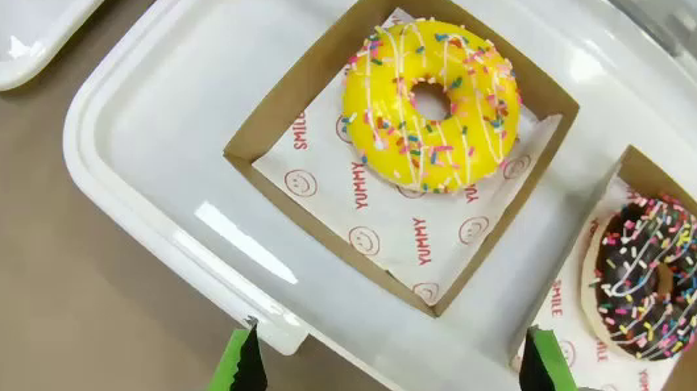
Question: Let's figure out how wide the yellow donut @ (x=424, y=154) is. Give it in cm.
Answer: About 9 centimeters.

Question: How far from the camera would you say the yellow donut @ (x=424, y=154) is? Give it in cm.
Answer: About 23 centimeters.

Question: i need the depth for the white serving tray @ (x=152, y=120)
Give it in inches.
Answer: About 9 inches.

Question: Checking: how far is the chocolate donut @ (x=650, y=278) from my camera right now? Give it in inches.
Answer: About 9 inches.

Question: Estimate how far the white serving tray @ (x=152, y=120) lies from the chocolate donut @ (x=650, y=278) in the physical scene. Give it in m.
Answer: About 0.28 meters.

